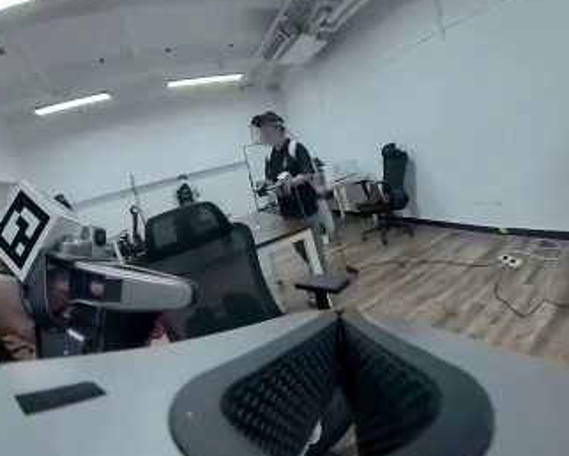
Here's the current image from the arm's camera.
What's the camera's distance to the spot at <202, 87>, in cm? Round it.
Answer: Close to 522 cm.
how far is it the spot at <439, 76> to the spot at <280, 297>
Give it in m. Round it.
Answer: About 2.78 m, straight-line.
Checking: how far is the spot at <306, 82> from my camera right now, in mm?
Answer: 4739 mm or so.
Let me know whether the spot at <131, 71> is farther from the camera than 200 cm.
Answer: yes
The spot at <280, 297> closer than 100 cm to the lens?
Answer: no
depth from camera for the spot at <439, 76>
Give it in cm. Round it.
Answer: About 219 cm from the camera.
